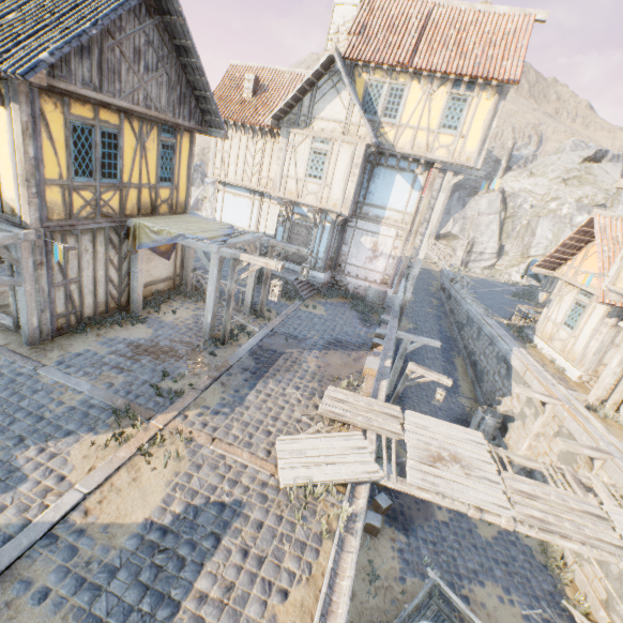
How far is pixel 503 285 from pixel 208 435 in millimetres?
30362

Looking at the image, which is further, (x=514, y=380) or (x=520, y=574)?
(x=514, y=380)

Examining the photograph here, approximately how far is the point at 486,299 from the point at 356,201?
13399 mm

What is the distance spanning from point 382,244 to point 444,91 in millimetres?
6493

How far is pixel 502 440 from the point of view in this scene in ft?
47.3

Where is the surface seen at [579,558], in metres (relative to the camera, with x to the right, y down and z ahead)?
(7.48, 6.90, 9.76)

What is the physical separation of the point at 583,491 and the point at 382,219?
40.2ft

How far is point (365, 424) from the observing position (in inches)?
320

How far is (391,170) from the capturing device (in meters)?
15.7

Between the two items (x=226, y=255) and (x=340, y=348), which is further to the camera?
(x=340, y=348)

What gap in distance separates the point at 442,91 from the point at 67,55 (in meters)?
12.7

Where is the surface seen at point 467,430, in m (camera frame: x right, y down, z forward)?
(3.96, 3.04, 8.83)

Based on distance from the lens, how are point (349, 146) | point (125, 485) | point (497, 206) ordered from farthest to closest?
1. point (497, 206)
2. point (349, 146)
3. point (125, 485)

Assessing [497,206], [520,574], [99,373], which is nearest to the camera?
[99,373]

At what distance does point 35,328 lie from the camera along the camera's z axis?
836cm

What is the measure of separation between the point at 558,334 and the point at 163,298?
17.0 m

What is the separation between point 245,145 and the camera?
58.1ft

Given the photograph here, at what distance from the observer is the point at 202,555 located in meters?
4.97

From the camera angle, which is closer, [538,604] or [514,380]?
[538,604]

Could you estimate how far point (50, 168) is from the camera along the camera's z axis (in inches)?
297

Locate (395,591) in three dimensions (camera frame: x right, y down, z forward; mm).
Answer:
(2007, 6726, 8272)

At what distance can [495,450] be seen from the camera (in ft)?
28.0

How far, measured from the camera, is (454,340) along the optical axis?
21565 millimetres
